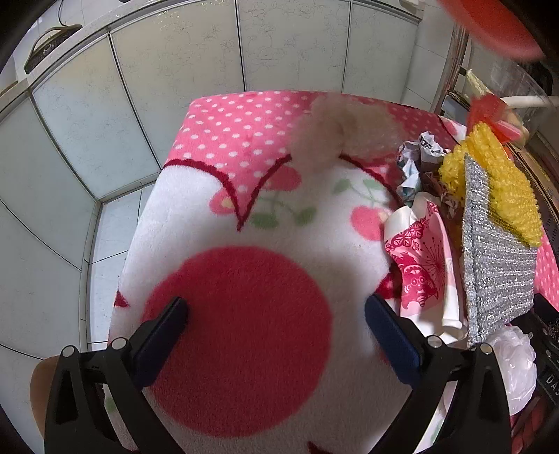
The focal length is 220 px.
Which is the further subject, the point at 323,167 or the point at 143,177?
the point at 143,177

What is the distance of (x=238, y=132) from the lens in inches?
7.39

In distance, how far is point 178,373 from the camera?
0.087 m

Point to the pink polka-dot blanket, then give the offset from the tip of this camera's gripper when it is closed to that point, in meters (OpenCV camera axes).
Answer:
(245,115), offset (-0.035, -0.163, 0.070)

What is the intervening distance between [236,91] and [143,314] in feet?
2.477

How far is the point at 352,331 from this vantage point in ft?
0.334

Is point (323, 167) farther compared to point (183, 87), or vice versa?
point (183, 87)

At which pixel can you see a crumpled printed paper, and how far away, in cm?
(416, 164), 11.5 cm

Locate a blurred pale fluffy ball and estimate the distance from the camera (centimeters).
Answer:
(332, 133), 18.8 centimeters

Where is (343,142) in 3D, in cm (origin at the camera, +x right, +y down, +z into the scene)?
(6.1, -8.8, 18.1)

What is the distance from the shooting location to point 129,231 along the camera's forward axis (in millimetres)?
701

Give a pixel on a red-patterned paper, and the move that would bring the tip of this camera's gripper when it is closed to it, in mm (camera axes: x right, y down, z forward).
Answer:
[419,265], offset (83, -18, -25)

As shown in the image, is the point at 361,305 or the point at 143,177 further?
the point at 143,177

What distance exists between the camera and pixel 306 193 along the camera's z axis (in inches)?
5.88

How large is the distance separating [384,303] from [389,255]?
4.1cm

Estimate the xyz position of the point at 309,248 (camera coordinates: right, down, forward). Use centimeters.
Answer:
(1.8, 0.7, 12.8)

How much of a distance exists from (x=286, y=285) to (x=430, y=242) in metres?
0.090

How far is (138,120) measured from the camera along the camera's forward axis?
22.02 inches

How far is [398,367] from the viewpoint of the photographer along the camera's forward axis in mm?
67

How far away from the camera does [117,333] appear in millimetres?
91

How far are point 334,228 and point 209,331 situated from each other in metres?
0.097
